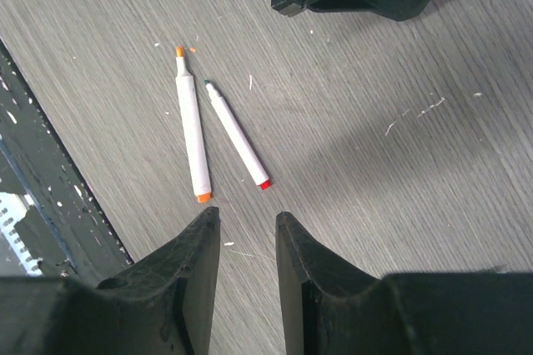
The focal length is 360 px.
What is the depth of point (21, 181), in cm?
33.6
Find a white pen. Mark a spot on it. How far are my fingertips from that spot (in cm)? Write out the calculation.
Where the fingertips would meet: at (246, 219), depth ≈ 14.9 cm
White pen: at (258, 175), depth ≈ 25.3 cm
Forward = object depth − fingertip depth = 25.3 − 14.9 = 10.4 cm
Right of the fingertips ≈ 0.7 cm
Down from the fingertips ≈ -1.8 cm
Straight-line distance = √(forward² + right² + down²) = √(10.4² + 0.7² + (-1.8)²) = 10.6 cm
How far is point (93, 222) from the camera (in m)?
0.325
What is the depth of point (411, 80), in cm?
21.3
